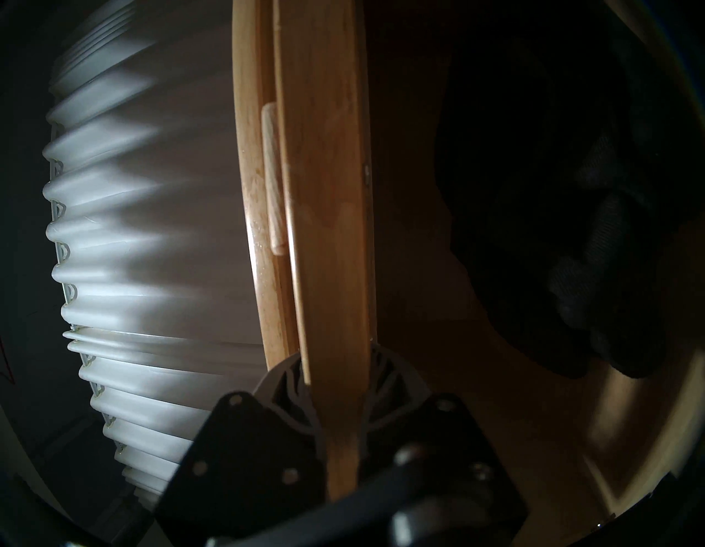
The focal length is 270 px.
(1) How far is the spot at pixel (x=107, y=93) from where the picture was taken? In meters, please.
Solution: 0.960 m
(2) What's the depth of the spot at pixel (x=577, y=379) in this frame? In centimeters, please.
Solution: 16.3 cm
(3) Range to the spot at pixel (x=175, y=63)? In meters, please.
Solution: 0.880 m
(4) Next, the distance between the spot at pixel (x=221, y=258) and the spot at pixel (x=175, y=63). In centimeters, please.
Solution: 81.1 cm
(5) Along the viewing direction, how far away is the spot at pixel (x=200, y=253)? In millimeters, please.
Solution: 1026 mm
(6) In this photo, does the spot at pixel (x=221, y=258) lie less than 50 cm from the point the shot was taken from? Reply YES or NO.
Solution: NO
